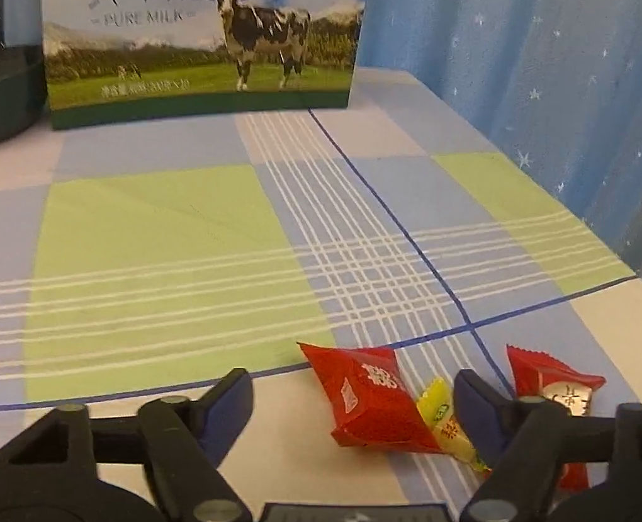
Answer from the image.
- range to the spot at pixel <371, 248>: 28 centimetres
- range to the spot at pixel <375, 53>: 58 centimetres
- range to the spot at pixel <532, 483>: 6 centimetres
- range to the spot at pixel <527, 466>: 7 centimetres
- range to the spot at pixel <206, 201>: 29 centimetres
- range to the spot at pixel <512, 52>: 58 centimetres
